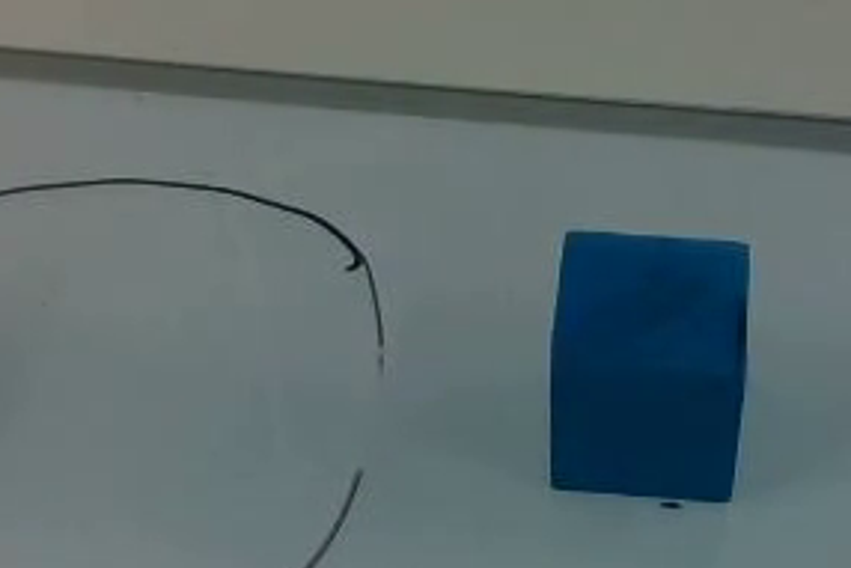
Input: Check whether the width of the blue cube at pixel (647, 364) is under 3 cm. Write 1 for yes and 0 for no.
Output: 0
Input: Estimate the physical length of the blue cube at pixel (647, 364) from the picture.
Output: 7 cm
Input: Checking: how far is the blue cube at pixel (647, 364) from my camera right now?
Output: 44 cm
